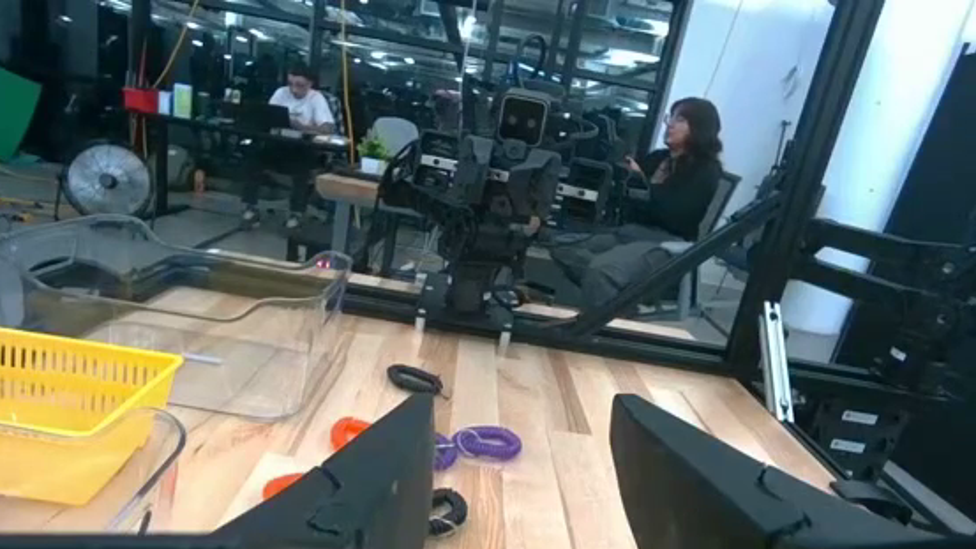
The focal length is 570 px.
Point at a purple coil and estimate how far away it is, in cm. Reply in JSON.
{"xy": [489, 442], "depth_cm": 48.5}
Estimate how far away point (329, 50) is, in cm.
389.7
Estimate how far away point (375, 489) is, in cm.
6.8
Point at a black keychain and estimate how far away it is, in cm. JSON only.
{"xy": [410, 378], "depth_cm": 57.5}
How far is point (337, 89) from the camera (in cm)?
395.1
